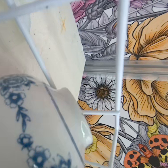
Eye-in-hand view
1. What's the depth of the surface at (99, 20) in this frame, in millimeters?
392 mm or so.
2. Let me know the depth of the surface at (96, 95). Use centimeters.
Roughly 53.2 cm from the viewpoint.
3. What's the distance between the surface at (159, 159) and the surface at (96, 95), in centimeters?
They're about 23.8 cm apart.
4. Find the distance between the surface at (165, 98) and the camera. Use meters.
Looks like 0.497 m.
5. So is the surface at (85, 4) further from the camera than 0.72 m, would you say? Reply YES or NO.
NO
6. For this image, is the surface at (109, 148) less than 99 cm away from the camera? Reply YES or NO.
YES
